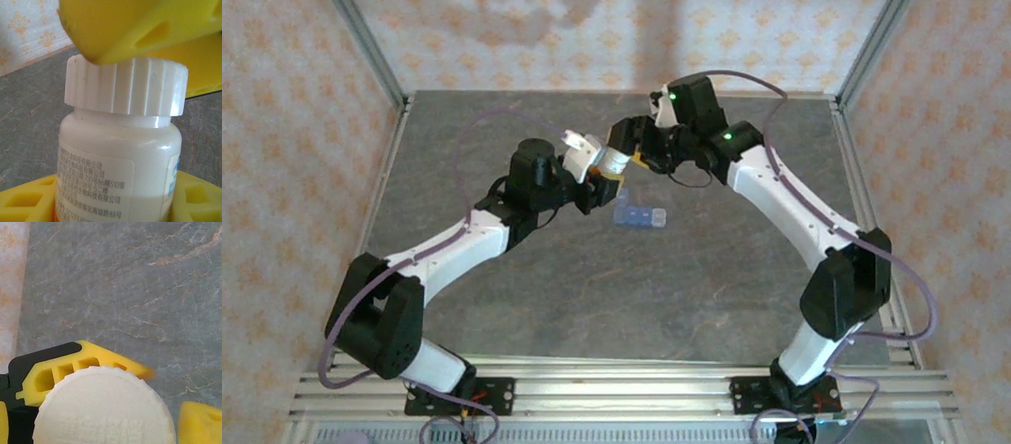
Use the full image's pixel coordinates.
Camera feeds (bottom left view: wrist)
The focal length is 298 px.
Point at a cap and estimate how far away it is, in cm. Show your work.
Location: (104, 429)
Endpoints: (35, 426), (174, 426)
Apparent span = 174 - 35 = 139 px
Real span ≈ 4.1 cm
Distance = focal length × real span / apparent span = 298 × 4.1 / 139 = 8.8 cm
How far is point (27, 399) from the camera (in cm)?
14.5
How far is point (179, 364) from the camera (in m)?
0.361
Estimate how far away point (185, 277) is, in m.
0.361
